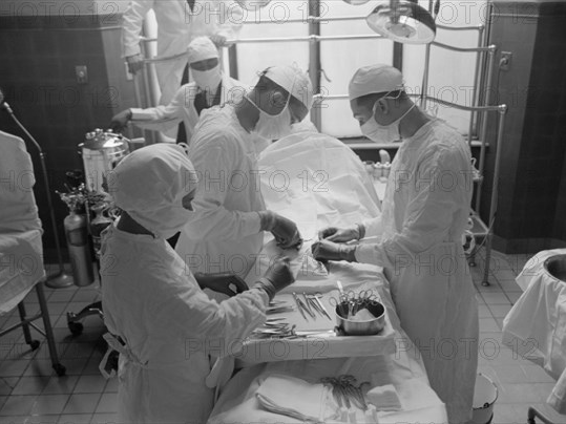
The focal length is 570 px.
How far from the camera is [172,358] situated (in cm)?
170

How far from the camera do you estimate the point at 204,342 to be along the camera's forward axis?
165 centimetres

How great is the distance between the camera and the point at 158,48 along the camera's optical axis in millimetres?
4321

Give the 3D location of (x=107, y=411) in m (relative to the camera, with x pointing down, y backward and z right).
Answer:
(1.04, -2.96, -0.92)

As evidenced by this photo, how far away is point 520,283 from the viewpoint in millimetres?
2731

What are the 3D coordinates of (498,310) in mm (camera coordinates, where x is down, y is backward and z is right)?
(662, -3797, 1450)

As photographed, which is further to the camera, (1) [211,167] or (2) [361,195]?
(2) [361,195]

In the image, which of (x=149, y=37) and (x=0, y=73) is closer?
(x=0, y=73)

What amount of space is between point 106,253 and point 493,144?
3620 mm

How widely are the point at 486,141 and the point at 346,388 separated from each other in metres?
3.42

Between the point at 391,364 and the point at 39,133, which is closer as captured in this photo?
the point at 391,364

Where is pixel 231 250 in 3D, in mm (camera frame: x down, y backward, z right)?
(161, -2371, -216)

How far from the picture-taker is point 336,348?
1.72 m

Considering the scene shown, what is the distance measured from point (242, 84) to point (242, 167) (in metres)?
1.84

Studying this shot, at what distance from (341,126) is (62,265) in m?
2.60

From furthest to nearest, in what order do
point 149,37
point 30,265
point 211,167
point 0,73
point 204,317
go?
point 149,37 > point 0,73 > point 30,265 > point 211,167 > point 204,317

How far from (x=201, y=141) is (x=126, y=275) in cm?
74

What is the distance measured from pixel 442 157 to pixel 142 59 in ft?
8.79

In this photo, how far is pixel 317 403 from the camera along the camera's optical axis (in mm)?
1583

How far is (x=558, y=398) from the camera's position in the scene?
2136 millimetres

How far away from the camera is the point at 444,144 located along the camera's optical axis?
81.5 inches

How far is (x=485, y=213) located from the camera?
15.7 ft

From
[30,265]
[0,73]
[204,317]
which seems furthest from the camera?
[0,73]
